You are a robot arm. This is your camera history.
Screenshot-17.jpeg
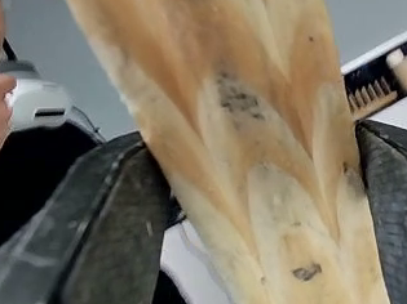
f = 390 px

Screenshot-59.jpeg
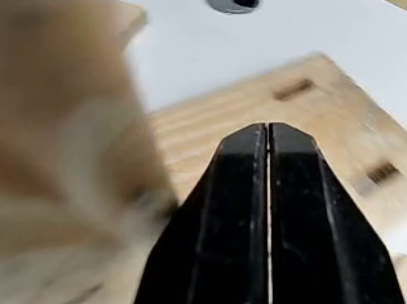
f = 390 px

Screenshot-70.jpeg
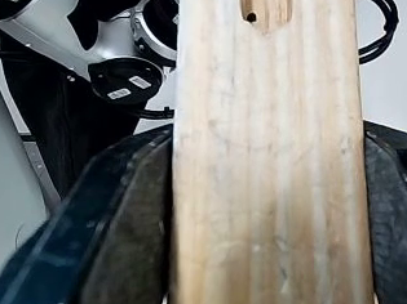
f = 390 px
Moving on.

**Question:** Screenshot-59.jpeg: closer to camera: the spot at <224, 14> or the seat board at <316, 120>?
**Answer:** the seat board at <316, 120>

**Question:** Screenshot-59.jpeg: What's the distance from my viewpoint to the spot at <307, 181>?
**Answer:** about 6.9 cm

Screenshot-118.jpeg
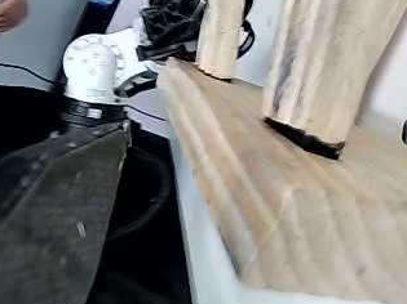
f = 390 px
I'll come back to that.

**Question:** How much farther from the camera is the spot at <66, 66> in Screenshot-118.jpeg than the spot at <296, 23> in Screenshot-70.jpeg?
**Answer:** 34.7 cm

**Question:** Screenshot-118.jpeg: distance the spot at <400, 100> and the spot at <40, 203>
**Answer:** about 24.9 cm

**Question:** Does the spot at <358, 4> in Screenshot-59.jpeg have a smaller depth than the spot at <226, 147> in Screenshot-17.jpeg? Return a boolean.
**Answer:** false

